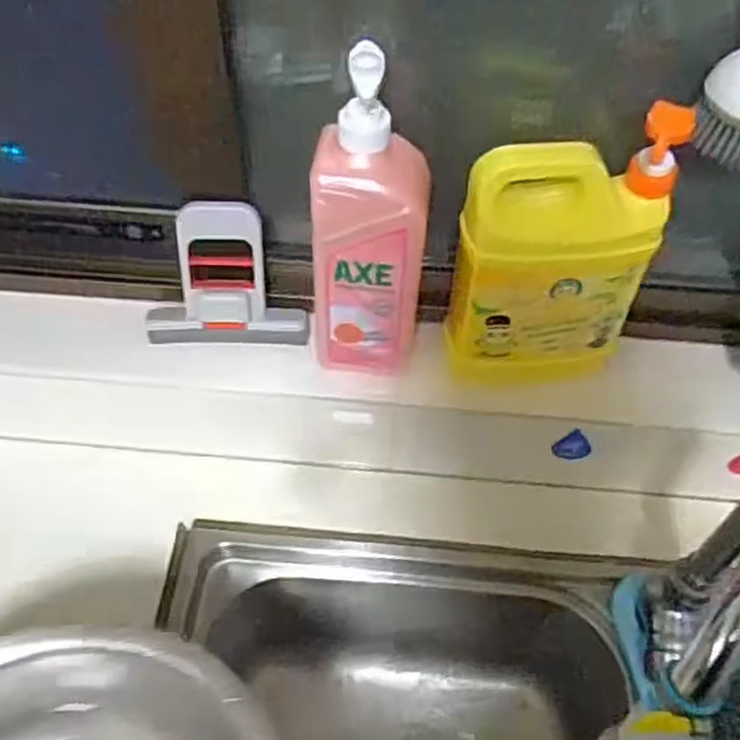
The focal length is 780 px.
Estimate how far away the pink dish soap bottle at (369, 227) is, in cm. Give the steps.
Edges: (369, 39), (369, 372)
True size ≈ 25.1 cm
Size in pixels = 372 - 39 = 333 px
Depth = focal length × true size / size in pixels = 780 × 25.1 / 333 = 58.8 cm
